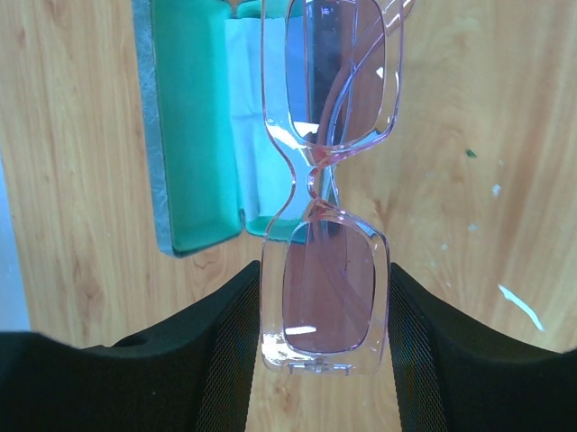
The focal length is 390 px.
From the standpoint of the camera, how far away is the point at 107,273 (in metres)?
0.448

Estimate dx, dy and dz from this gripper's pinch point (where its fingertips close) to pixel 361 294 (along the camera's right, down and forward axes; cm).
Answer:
(1.1, 0.7, -1.8)

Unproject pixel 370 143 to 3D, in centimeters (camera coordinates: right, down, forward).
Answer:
(2.7, -2.4, 12.6)

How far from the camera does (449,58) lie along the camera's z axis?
0.210 m

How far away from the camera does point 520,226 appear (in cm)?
20.8

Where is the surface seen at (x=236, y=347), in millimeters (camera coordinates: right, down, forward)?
(-13, 33, 97)

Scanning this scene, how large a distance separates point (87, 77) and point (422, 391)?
41.6 cm

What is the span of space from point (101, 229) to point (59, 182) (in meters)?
0.080

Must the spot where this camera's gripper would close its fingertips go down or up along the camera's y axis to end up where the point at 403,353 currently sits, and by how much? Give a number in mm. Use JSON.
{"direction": "down", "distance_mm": 18}

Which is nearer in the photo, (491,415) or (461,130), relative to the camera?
(491,415)

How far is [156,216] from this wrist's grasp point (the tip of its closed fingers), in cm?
13.7

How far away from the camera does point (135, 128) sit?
0.368 m

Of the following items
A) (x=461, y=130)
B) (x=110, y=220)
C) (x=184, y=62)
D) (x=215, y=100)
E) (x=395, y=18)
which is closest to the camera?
(x=395, y=18)

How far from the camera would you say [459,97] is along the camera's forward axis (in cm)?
21.1

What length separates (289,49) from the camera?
0.396 ft

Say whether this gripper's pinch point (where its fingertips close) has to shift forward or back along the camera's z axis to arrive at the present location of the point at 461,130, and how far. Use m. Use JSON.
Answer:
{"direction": "forward", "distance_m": 0.066}

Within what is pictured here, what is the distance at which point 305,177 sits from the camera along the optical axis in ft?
0.428

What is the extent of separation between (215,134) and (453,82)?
0.500 feet

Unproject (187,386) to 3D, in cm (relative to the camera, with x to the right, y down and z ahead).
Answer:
(-1.7, 2.8, 6.5)

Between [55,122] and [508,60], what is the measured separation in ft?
1.430

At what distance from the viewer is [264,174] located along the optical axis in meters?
0.287

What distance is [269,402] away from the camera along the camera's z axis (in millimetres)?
356

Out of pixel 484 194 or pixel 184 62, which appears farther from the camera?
pixel 184 62

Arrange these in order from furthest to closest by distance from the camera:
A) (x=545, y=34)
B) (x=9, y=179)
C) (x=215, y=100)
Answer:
(x=9, y=179) > (x=215, y=100) > (x=545, y=34)

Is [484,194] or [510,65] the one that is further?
[484,194]

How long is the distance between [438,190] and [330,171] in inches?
4.99

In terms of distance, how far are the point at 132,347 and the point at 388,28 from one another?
0.112 m
